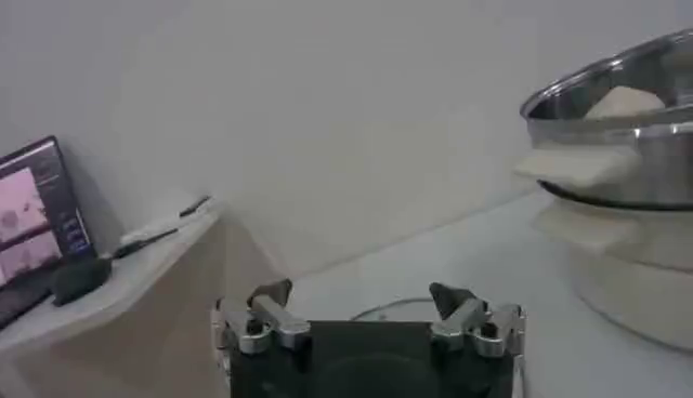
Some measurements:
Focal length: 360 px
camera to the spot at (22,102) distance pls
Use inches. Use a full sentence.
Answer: The camera is separated from the spot at (22,102) by 25.2 inches.
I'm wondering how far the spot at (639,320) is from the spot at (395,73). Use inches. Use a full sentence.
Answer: A straight line from the spot at (395,73) to the spot at (639,320) would be 18.7 inches long.
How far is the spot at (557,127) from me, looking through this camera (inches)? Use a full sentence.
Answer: The depth of the spot at (557,127) is 11.5 inches.
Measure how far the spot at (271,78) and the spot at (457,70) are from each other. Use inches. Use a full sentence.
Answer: The 3D distance between the spot at (271,78) and the spot at (457,70) comes to 12.7 inches.
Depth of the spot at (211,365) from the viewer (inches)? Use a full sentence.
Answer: The z-distance from the camera to the spot at (211,365) is 31.7 inches.
